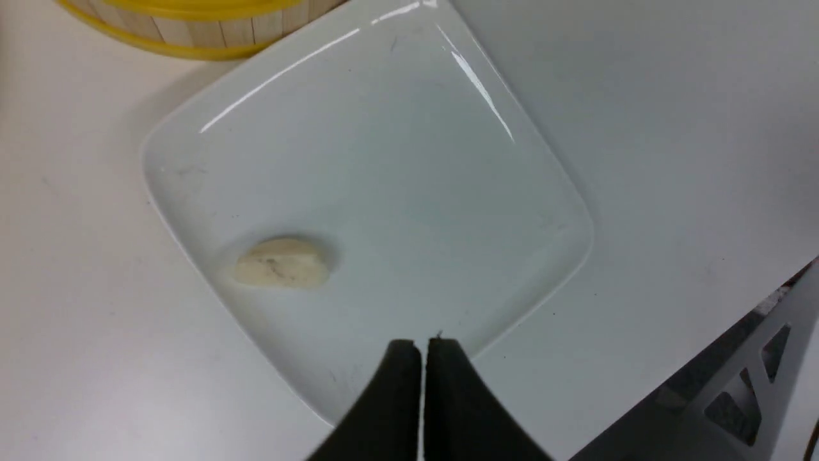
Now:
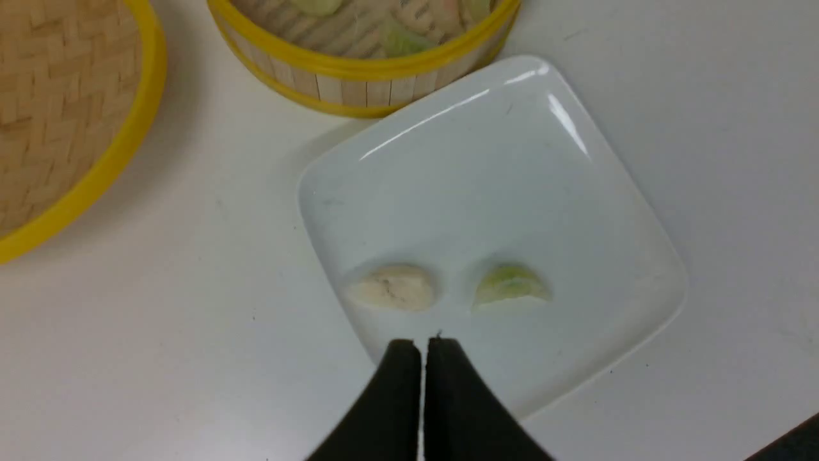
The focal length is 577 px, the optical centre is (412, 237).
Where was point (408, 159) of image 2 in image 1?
[281, 111]
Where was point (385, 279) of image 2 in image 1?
[270, 258]
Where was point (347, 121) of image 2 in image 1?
[202, 65]
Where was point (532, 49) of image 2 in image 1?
out of view
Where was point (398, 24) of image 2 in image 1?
out of view
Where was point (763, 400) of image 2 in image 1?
[661, 336]
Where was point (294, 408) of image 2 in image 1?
[174, 413]
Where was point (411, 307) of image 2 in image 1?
[300, 286]
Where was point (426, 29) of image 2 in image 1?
out of view
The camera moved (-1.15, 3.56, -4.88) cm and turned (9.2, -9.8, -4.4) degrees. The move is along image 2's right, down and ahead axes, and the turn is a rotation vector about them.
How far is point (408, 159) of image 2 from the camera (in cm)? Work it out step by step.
Same point in image 1: (281, 111)
Lens distortion: small
Corrected for the turn = (281, 111) rotated by (-9.2, 9.8, 4.4) degrees = (390, 202)
Shift in y = 202 - 159 = 43 px
Pixels from centre = 202 - 237 = -35 px
Depth = (focal length * move down - pixels from centre * move ahead) / shift = (577 * 3.56 - (-35) * (-4.88)) / 43 = (2054.12 - 170.8) / 43 = 1883.32 / 43 = 43.8 cm
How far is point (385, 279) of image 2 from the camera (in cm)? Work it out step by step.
Same point in image 1: (270, 258)
Lens distortion: small
Corrected for the turn = (270, 258) rotated by (-9.2, 9.8, 4.4) degrees = (365, 343)
Shift in y = 343 - 279 = 64 px
Pixels from centre = 343 - 237 = 106 px
Depth = (focal length * move down - pixels from centre * move ahead) / shift = (577 * 3.56 - 106 * (-4.88)) / 64 = (2054.12 - (-517.28)) / 64 = 2571.4 / 64 = 40.2 cm
